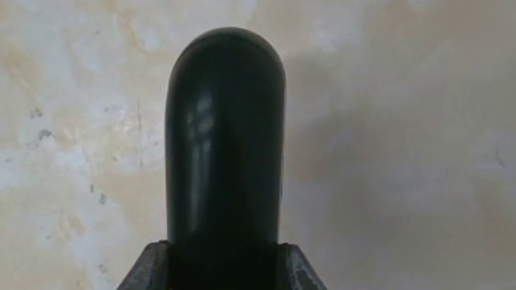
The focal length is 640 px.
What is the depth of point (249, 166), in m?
0.125
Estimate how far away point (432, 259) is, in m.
0.180
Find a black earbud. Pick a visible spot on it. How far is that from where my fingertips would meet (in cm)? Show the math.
Where the fingertips would meet: pixel (228, 258), depth ≈ 14.9 cm
Black earbud: pixel (225, 88), depth ≈ 12.1 cm
Forward = object depth - fingertip depth = 12.1 - 14.9 = -2.8 cm
Right of the fingertips ≈ 0.0 cm
Down from the fingertips ≈ -3.6 cm
Distance = sqrt(forward^2 + right^2 + down^2) = sqrt((-2.8)^2 + 0.0^2 + (-3.6)^2) = 4.6 cm
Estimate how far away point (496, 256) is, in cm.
17.6
